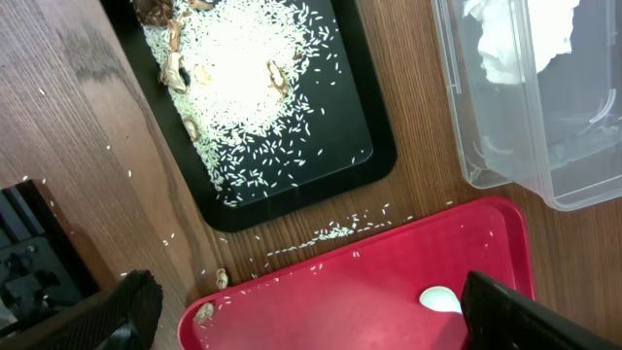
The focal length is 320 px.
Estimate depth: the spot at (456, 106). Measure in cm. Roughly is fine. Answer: That's 32 cm.
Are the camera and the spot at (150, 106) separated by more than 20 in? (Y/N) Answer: N
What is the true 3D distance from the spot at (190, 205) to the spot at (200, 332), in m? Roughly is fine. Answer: ~0.15 m
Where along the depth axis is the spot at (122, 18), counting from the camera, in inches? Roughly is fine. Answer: Close to 10 in.
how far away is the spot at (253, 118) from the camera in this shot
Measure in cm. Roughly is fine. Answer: 30 cm from the camera.
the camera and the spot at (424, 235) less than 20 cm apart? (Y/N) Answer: N
